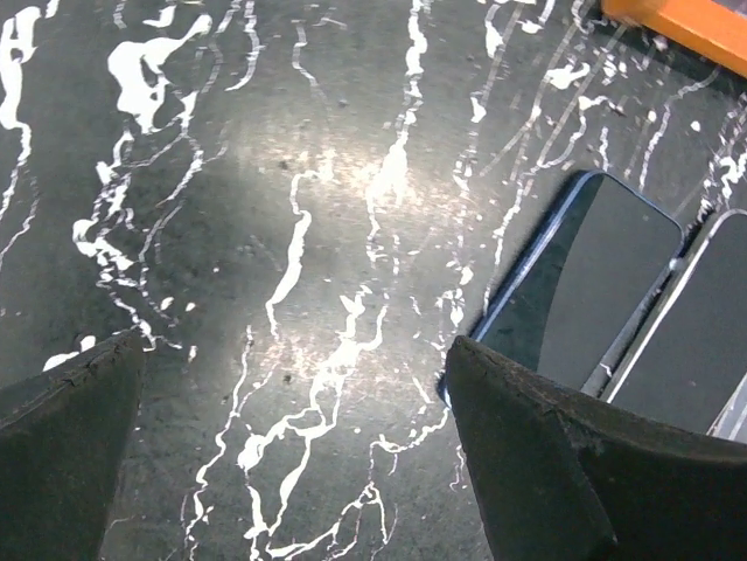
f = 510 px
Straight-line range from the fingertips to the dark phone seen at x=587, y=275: 20.2 centimetres.
